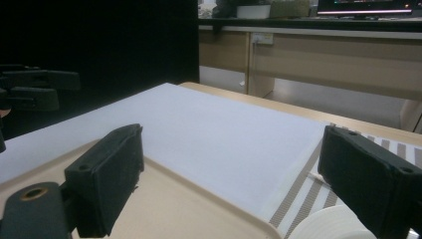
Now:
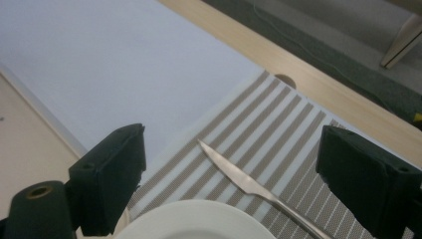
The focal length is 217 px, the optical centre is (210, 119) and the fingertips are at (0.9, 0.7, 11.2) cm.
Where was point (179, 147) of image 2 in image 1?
[292, 178]
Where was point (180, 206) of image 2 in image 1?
[333, 211]
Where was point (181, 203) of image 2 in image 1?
[330, 209]
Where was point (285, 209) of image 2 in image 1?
out of view
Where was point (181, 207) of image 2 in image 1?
[335, 212]
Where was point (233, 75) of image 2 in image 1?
[305, 129]
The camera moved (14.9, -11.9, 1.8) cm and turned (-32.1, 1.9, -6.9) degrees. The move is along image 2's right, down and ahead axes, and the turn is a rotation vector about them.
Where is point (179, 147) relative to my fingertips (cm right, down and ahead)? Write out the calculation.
Match in image 1: (292, 178)
Lens distortion: small
Without the rotation = (292, 178) rotated by (32.1, -1.9, 6.9) degrees = (283, 63)
Disparity in x = 283 - 179 = 104 px
Pixels from centre = 283 - 210 = 73 px
Depth = (focal length × move right - pixels from centre × move ahead) / disparity = (217 × 14.9 - 73 × 1.8) / 104 = (3233.3 - 131.4) / 104 = 3101.9 / 104 = 29.8 cm
Right of the camera = (x - centre x) × depth / focal length = (179 - 210) × 29.8 / 217 = -4.3 cm
Down from the camera = (y - centre y) × depth / focal length = (147 - 119) × 29.8 / 217 = 3.8 cm
From the fingertips = (right, down, depth) - fingertips = (-4.3, 3.8, 29.8) - (0.9, 0.7, 11.2) = (-5.2, 3.1, 18.6) cm
Between the fingers? no
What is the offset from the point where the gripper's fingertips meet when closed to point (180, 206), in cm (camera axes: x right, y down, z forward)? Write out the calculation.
Match in image 1: (333, 211)
Lens distortion: small
Without the rotation = (333, 211) rotated by (32.1, -1.9, 6.9) degrees = (310, 96)
Disparity in x = 310 - 180 = 130 px
Pixels from centre = 310 - 210 = 100 px
Depth = (focal length × move right - pixels from centre × move ahead) / disparity = (217 × 14.9 - 100 × 1.8) / 130 = (3233.3 - 180) / 130 = 3053.3 / 130 = 23.5 cm
Right of the camera = (x - centre x) × depth / focal length = (180 - 210) × 23.5 / 217 = -3.2 cm
Down from the camera = (y - centre y) × depth / focal length = (206 - 119) × 23.5 / 217 = 9.4 cm
From the fingertips = (right, down, depth) - fingertips = (-3.2, 9.4, 23.5) - (0.9, 0.7, 11.2) = (-4.1, 8.7, 12.3) cm
Between the fingers? no
